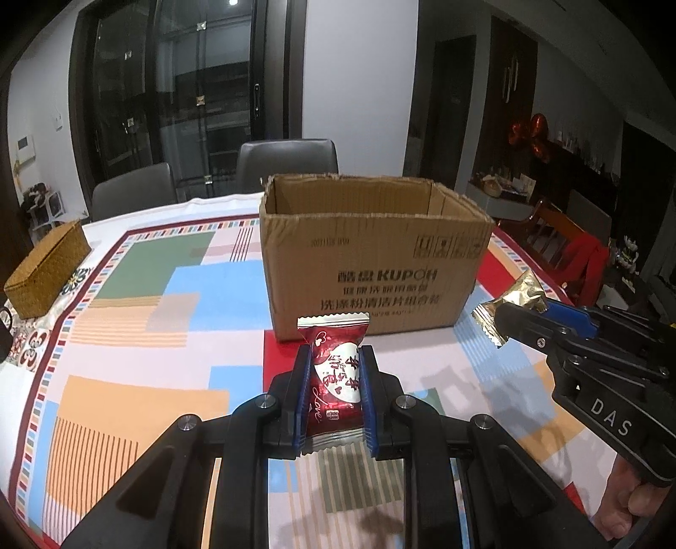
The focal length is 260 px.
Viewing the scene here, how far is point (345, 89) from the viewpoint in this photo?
1.044 m

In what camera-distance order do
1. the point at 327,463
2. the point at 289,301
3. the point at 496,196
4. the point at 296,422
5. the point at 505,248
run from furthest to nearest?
the point at 496,196
the point at 505,248
the point at 289,301
the point at 327,463
the point at 296,422

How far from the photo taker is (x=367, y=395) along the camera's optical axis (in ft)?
0.265

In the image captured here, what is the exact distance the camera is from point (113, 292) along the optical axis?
0.336 metres

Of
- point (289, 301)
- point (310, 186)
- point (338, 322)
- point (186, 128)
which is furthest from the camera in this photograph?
point (186, 128)

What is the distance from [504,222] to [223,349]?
87.5 cm

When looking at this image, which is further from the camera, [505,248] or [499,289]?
[505,248]

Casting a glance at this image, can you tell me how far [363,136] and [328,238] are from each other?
1292 mm

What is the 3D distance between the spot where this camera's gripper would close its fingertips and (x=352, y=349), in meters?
0.025

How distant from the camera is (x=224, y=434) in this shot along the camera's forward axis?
0.212ft

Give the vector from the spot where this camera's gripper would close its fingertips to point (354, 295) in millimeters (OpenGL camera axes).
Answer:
(19, 26, -124)

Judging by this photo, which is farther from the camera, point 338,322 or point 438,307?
point 438,307

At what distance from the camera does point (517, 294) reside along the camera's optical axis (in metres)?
0.126

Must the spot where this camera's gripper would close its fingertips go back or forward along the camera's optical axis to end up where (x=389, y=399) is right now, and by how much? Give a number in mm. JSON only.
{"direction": "back", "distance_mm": 50}

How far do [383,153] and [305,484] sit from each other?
1489 millimetres

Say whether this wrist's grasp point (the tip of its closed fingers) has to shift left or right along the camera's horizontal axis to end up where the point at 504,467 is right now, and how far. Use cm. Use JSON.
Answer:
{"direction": "right", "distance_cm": 4.7}

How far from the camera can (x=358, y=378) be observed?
0.331 feet

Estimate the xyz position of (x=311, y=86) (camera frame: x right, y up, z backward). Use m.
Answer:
(-0.120, 1.007, -1.017)

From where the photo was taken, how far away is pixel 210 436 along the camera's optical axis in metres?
0.063

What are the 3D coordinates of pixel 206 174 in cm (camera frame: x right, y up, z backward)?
(-78.7, 69.2, -135.0)

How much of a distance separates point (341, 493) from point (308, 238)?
220 millimetres

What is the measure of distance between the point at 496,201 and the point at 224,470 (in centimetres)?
252.1

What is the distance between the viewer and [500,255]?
0.474 m

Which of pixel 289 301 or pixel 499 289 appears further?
pixel 499 289

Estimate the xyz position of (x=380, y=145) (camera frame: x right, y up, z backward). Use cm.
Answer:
(25.4, 78.5, -127.6)

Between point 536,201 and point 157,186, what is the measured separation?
313.4 cm

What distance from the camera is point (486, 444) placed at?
0.175ft
